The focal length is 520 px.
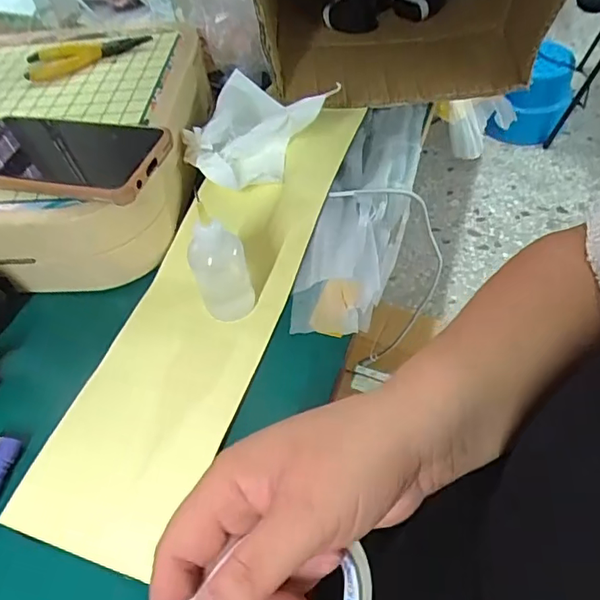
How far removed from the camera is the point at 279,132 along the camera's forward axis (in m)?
0.45

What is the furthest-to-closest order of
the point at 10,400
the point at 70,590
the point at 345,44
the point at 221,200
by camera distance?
the point at 345,44, the point at 221,200, the point at 10,400, the point at 70,590

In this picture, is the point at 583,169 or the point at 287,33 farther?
the point at 583,169

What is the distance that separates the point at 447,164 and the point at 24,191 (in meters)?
1.41

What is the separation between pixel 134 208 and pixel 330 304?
15.3 centimetres

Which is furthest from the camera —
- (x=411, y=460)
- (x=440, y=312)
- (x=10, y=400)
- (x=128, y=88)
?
(x=440, y=312)

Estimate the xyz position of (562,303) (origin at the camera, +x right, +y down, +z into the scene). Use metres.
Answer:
(0.138, 0.002, 0.273)

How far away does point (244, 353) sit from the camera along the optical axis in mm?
367

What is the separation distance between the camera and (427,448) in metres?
0.22

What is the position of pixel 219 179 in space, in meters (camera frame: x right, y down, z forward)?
(-0.068, -0.102, 0.440)

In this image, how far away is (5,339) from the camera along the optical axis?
1.292ft

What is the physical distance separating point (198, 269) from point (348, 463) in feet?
0.61

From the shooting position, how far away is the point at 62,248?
37.3cm

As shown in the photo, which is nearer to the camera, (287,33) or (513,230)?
(287,33)

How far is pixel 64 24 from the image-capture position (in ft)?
1.99

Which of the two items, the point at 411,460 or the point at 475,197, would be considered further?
the point at 475,197

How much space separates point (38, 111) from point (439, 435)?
63.0 cm

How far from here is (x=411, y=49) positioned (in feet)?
2.01

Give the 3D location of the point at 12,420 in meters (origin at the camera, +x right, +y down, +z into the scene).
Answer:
(-0.197, 0.082, 0.356)

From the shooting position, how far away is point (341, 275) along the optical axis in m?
0.39

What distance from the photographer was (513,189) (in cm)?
151.5

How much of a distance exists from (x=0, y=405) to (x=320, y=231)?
264mm

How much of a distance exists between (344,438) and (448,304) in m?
1.13
